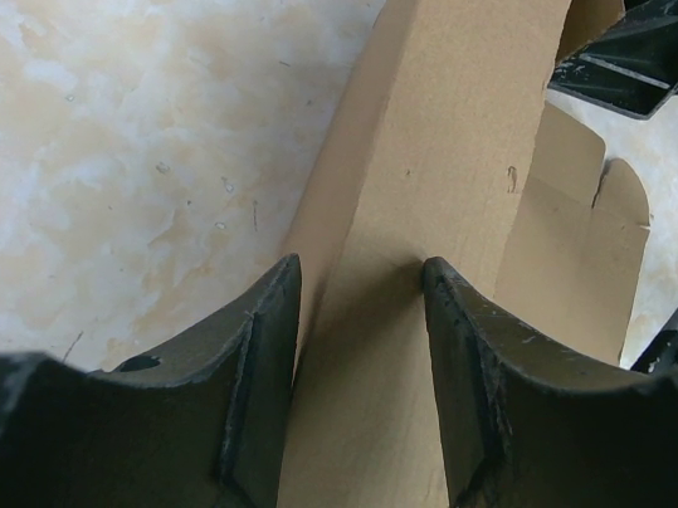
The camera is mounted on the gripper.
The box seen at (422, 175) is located 3.4 cm from the end effector's fingertips.
